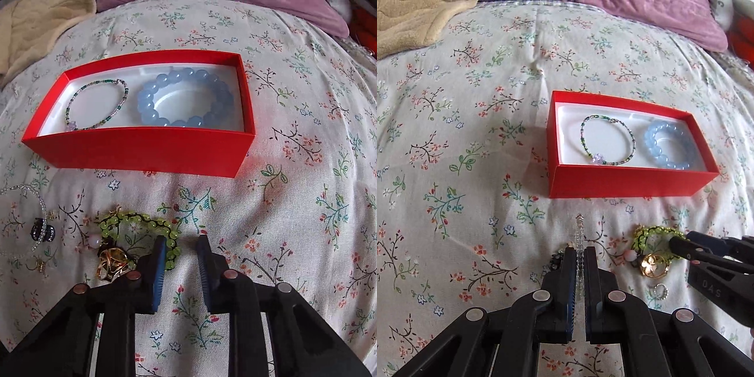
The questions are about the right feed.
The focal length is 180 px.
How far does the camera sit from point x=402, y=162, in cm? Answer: Looks like 19.5 centimetres.
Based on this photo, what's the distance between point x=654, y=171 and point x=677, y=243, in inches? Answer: 3.1 inches or so.
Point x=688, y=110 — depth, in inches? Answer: 11.9 inches or so.
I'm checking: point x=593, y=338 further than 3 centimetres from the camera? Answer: yes
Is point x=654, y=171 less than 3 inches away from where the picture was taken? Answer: no
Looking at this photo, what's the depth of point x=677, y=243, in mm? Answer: It's roughly 187 millimetres from the lens.
